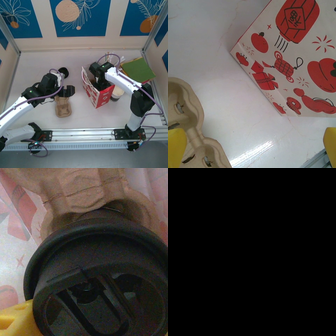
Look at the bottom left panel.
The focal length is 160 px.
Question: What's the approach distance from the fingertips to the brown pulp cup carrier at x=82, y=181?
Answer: 6.5 centimeters

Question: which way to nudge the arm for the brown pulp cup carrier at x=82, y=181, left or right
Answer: left

